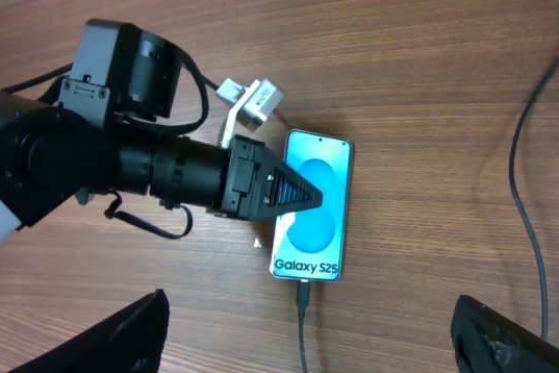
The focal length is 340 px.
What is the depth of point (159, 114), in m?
0.267
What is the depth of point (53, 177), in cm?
19.9
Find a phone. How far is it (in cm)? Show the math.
Location: (307, 250)
Opposite edges: (304, 279), (318, 134)
Size in pixels = √((318 - 304)² + (279 - 134)²) = 146 px
Real size ≈ 14.5 cm
Depth = focal length · real size / size in pixels = 340 · 14.5 / 146 = 33.8 cm
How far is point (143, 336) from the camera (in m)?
0.081
